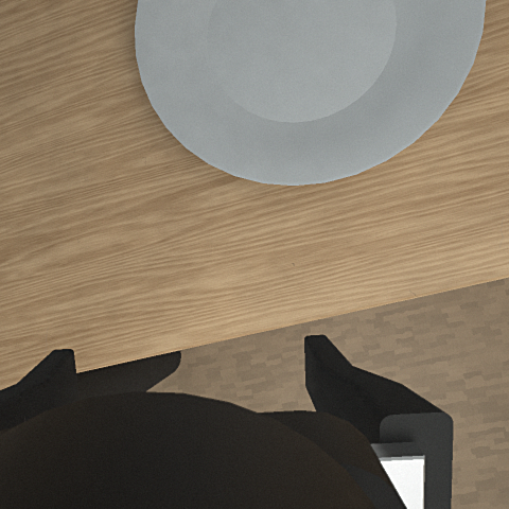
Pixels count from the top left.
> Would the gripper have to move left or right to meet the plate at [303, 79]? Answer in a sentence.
To reach the plate at [303, 79], the hand has to go right.
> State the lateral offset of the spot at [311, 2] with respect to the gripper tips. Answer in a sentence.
The lateral move that lines the hand up with the spot at [311, 2] is 3.1 in to the right.
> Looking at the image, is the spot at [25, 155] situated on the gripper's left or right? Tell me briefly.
The spot at [25, 155] is positioned to the gripper's left.
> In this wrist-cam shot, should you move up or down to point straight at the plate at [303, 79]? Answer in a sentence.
From the wrist cam's viewpoint, getting the tool on the plate at [303, 79] means going up.
